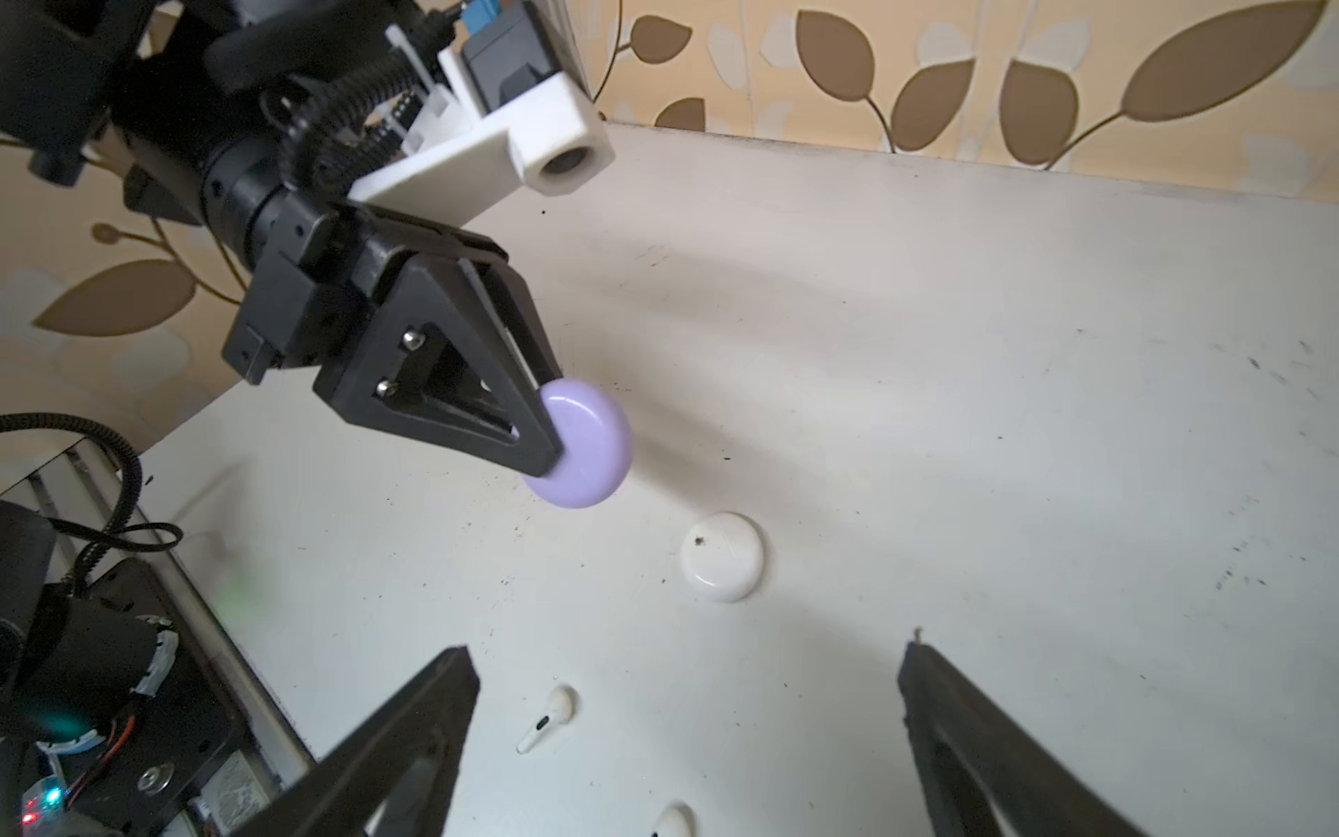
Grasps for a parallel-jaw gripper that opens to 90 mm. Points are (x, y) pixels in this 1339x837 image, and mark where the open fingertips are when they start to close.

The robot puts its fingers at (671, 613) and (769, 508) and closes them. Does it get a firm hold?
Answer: Yes

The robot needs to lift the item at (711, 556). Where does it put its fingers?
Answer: [[672, 599], [769, 518]]

